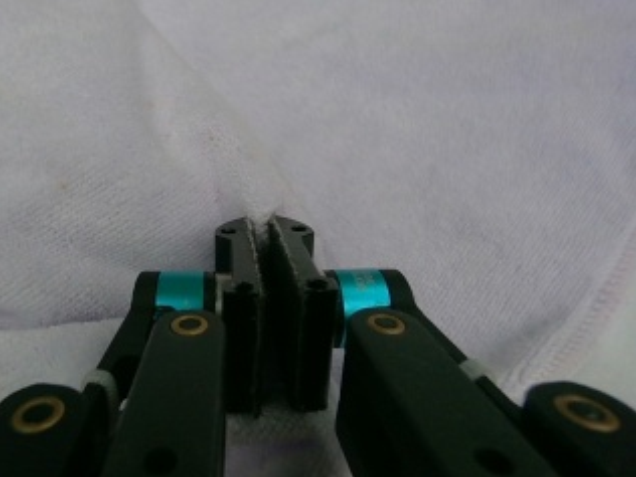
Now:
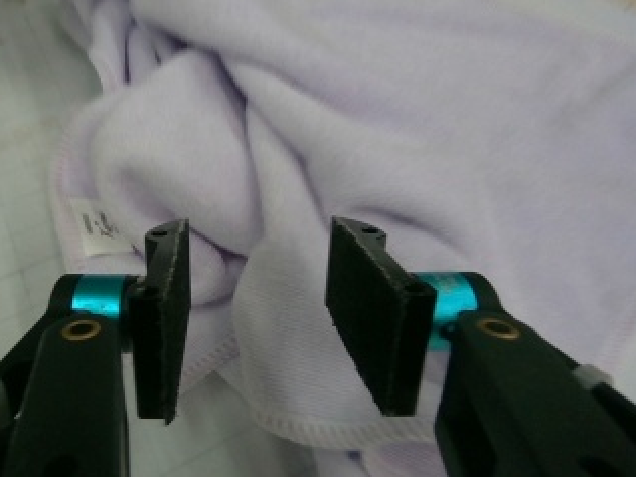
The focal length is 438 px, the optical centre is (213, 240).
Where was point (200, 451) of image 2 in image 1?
hidden
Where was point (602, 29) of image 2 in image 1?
out of view
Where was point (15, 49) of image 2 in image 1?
out of view
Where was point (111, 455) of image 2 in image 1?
on the gripper
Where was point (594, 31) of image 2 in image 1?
out of view
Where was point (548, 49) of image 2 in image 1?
out of view
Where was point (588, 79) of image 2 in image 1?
out of view
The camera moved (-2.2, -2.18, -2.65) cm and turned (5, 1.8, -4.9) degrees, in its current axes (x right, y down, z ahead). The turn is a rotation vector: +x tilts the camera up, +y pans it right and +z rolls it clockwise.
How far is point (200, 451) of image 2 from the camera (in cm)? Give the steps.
Same point in image 1: hidden, so can't triangulate
Depth by eye ≈ 13.9 cm
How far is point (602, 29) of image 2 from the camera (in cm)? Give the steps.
Same point in image 1: out of view, so can't triangulate
Depth by eye ≈ 25.9 cm
